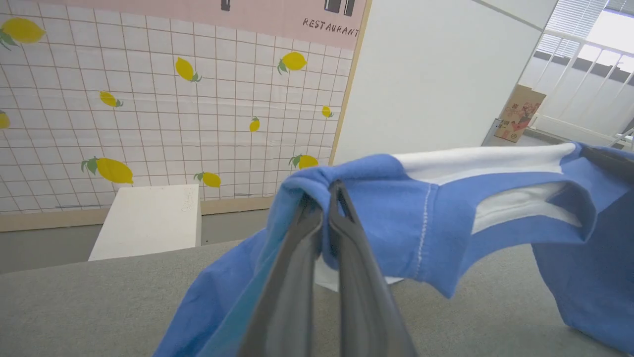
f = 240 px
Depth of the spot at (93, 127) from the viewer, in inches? 23.6 inches
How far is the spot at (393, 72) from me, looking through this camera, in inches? 39.6 inches
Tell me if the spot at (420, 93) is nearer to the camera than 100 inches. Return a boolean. true
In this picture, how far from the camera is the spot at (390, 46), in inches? 36.9 inches
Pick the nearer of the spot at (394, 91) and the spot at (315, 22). the spot at (315, 22)
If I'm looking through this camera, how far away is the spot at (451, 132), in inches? 53.1 inches
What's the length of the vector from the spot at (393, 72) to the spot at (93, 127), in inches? 40.5 inches
